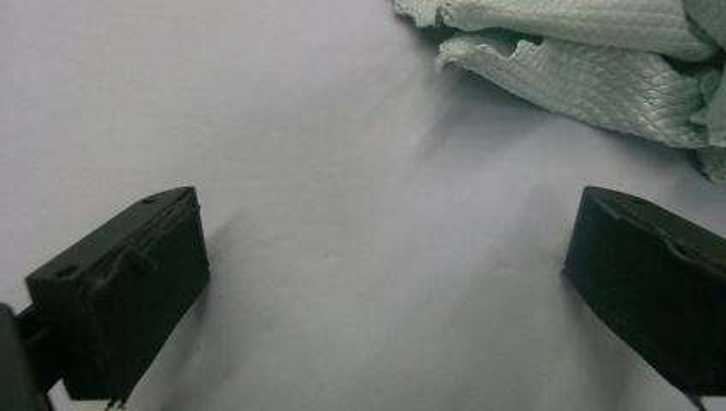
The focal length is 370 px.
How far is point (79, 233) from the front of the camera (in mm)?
100

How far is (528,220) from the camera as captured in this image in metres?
0.101

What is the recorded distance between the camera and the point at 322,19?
0.131 meters

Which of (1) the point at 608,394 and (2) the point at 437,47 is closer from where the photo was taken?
(1) the point at 608,394

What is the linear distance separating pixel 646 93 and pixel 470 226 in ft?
0.199

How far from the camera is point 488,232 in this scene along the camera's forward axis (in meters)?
0.100

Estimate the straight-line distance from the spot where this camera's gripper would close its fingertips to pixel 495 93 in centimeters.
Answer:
5.4

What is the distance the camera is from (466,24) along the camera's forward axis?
0.112 m

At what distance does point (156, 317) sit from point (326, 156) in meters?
0.061

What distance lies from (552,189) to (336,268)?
64 millimetres

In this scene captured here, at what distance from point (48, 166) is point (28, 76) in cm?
3.8

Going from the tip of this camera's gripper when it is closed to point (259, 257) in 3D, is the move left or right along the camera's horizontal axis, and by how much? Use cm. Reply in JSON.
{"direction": "left", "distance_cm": 3.7}

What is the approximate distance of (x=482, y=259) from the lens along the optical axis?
0.097 metres

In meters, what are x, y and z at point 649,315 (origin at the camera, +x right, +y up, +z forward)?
(0.052, -0.020, 0.066)

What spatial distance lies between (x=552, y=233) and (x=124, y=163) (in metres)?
0.123

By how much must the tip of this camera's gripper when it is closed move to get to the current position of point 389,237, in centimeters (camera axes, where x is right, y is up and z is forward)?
(-0.3, -0.1, -1.4)

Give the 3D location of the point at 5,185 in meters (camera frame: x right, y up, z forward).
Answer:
(-0.102, 0.006, 0.105)

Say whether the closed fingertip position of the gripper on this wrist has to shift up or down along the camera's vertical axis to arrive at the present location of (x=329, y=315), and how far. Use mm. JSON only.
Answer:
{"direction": "down", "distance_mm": 20}

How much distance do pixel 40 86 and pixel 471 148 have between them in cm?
13.9

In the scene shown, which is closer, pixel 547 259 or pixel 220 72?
pixel 547 259

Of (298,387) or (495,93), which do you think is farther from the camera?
(495,93)

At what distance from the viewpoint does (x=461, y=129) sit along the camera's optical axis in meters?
0.113

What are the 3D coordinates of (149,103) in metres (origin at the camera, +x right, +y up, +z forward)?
(-0.068, 0.032, 0.117)

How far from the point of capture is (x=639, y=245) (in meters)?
0.067

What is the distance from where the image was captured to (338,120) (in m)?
0.114
